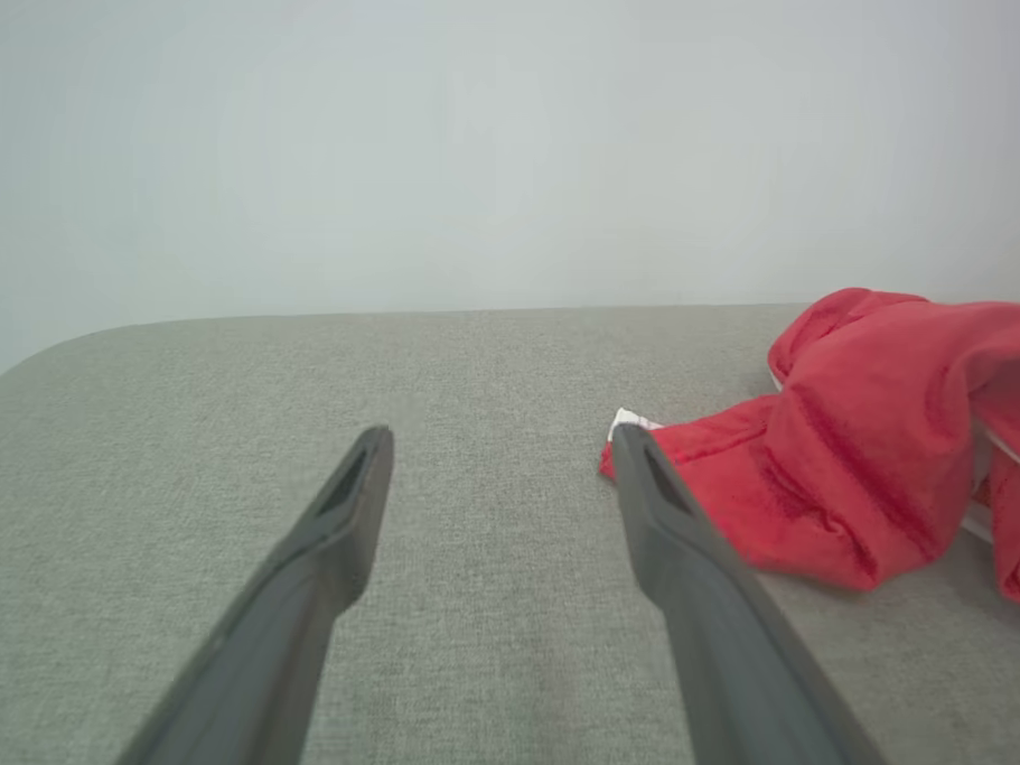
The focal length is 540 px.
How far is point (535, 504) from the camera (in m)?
0.235
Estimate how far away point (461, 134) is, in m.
0.533
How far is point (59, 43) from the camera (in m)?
0.463
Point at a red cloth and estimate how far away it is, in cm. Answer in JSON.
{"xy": [826, 468], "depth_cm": 21.1}
